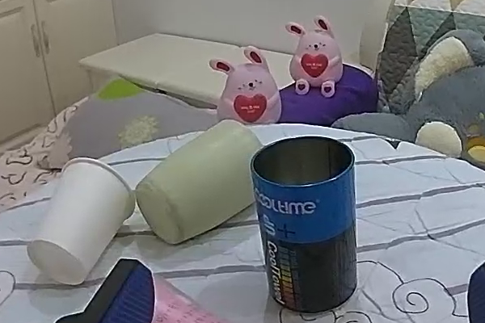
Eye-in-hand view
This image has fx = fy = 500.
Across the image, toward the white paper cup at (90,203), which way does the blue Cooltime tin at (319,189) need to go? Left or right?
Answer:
left
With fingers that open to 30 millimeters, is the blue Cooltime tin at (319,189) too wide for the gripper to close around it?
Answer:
yes
